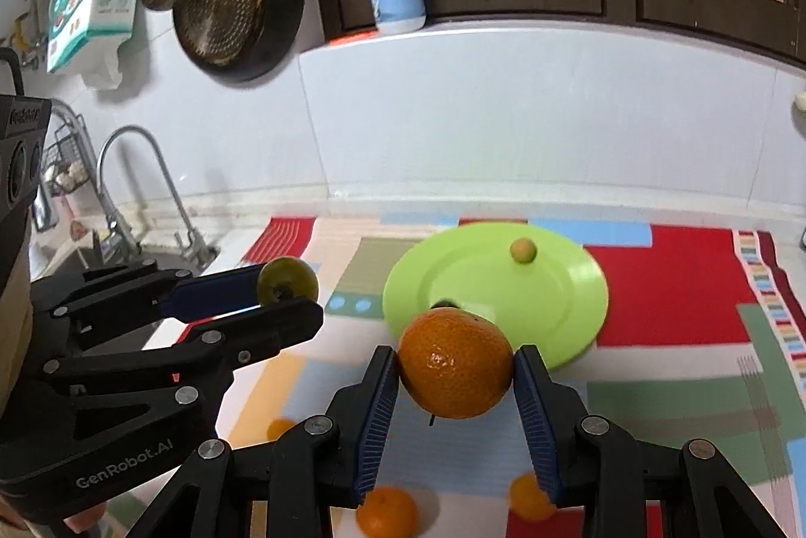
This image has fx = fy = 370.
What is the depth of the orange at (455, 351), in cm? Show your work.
True size ≈ 3.5 cm
Opposite edges: (455, 308), (455, 418)
Size in pixels = 418 - 308 = 110 px
Distance = focal length * true size / size in pixels = 370 * 3.5 / 110 = 11.8 cm
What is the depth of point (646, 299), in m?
0.344
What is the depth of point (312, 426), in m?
0.073
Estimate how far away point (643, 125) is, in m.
0.366
